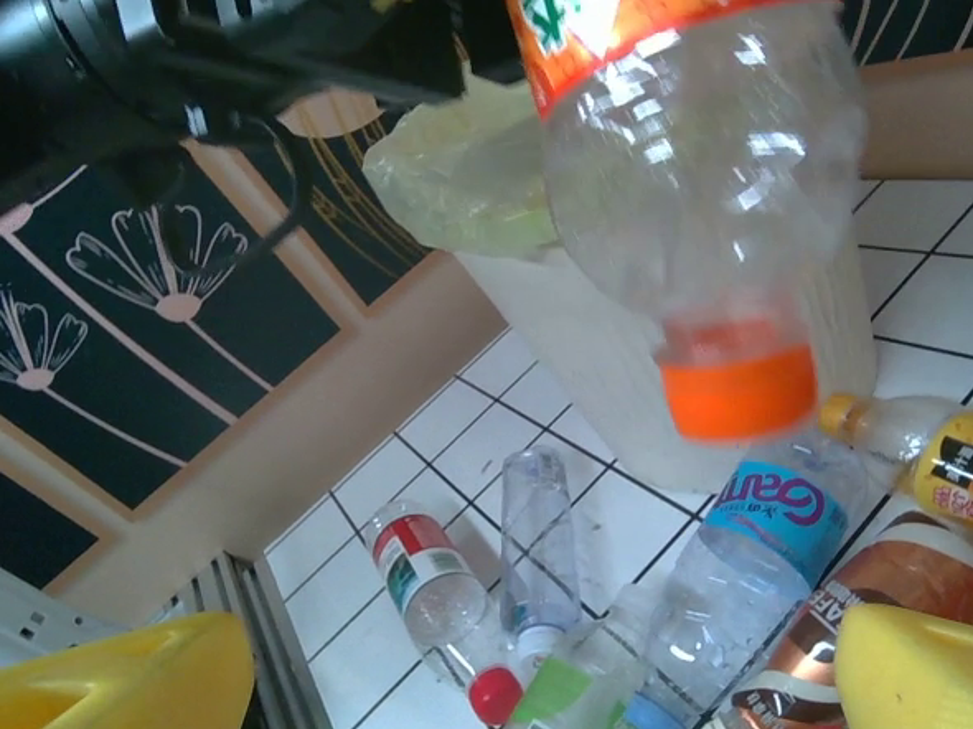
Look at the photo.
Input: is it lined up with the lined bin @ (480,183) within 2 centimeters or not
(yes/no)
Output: No.
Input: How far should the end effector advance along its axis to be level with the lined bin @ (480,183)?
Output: 9.8 inches.
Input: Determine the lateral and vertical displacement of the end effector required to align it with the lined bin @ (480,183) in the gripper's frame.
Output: Left 1.0 inches and up 1.1 inches.
